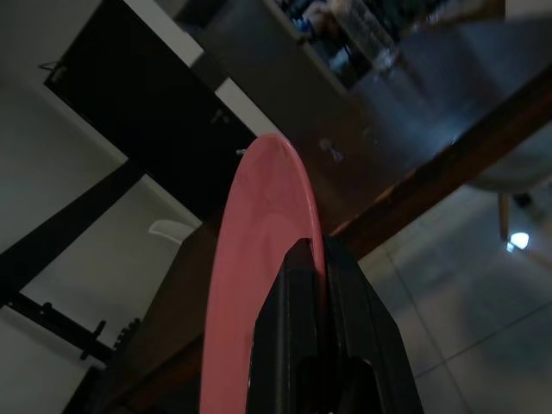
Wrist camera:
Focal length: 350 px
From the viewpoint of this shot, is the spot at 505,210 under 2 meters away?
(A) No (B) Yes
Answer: (B) Yes
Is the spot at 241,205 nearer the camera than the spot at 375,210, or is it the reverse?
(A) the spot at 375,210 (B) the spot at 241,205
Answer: (B) the spot at 241,205
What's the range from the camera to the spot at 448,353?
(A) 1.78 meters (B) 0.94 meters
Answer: (B) 0.94 meters
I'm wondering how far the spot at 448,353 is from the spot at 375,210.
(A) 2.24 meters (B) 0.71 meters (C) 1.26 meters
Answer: (B) 0.71 meters
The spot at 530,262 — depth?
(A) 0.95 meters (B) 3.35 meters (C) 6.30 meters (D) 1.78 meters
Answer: (A) 0.95 meters
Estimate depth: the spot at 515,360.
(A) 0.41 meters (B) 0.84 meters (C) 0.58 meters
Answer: (B) 0.84 meters
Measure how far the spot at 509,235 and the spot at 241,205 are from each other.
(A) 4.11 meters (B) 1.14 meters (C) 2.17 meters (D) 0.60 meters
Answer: (B) 1.14 meters
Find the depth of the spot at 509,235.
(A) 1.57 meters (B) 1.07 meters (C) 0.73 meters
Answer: (B) 1.07 meters
